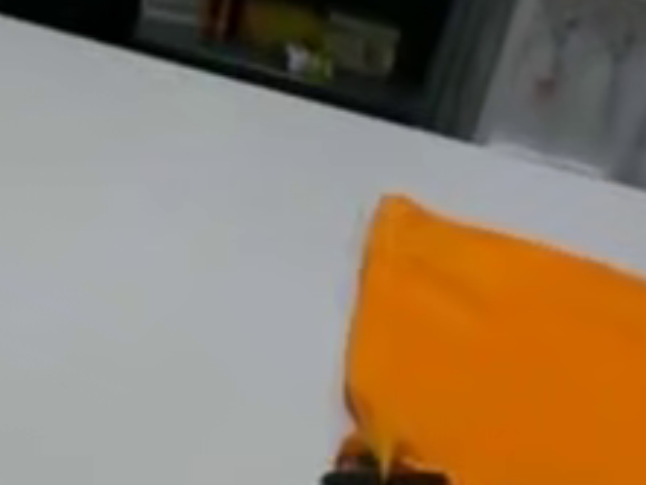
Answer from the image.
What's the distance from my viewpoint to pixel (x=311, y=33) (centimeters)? 190
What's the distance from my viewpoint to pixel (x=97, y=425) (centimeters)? 32
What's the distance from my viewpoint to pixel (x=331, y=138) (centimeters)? 61
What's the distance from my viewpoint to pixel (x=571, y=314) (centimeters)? 47
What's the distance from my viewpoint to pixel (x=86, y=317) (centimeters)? 37
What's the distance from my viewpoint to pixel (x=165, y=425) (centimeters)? 33
